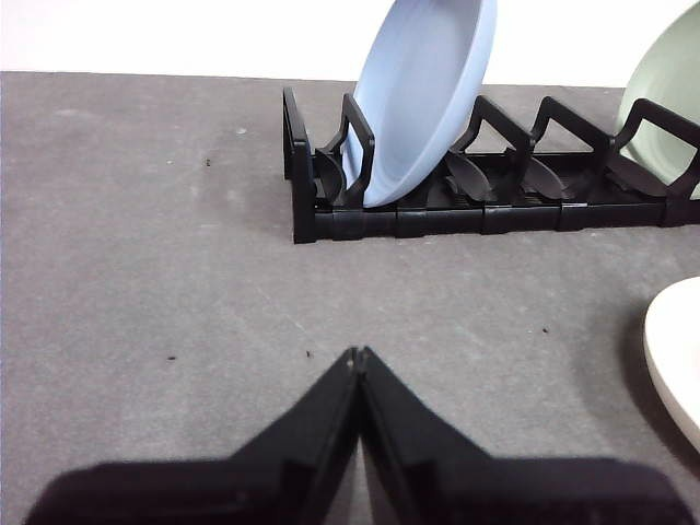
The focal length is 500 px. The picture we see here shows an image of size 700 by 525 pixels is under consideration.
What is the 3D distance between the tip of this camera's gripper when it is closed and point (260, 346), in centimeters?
16.0

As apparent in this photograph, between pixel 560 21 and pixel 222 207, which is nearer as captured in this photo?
pixel 222 207

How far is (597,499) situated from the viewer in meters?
0.051

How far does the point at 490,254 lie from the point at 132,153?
33.7 centimetres

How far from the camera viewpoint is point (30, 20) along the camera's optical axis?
608 mm

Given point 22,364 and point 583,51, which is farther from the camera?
point 583,51

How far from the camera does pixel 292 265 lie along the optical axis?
0.346m

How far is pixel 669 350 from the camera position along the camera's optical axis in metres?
0.276

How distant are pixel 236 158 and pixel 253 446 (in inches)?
16.89

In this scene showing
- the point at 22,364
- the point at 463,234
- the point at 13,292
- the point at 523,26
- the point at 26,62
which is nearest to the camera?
the point at 22,364

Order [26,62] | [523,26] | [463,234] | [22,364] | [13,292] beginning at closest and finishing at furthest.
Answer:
[22,364] < [13,292] < [463,234] < [26,62] < [523,26]

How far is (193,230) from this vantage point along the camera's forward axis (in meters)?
0.372

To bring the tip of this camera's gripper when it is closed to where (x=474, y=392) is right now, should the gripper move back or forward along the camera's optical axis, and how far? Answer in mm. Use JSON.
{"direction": "forward", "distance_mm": 134}

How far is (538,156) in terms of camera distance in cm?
49.6

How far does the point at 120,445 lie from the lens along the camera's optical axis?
226mm

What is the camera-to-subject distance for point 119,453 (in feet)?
0.732

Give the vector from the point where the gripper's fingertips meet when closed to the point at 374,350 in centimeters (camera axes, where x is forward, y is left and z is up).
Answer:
(15.3, -1.0, -2.3)

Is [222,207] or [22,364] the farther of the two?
[222,207]

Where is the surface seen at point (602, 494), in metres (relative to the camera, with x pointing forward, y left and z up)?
(0.052, -0.025, -0.024)

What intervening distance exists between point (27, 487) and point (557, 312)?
0.300 m

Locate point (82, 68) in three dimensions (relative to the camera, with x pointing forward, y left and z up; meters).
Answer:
(0.649, 0.358, 0.254)

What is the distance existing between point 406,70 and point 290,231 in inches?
6.87

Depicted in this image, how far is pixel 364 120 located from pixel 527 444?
24.2 cm

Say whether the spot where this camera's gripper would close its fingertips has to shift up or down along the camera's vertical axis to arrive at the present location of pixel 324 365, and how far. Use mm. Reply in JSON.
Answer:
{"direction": "down", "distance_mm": 30}

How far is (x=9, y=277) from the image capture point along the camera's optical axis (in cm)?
31.3

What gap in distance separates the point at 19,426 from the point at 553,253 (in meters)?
0.353

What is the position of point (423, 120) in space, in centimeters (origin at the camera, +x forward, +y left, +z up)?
(36.9, -4.9, 10.6)
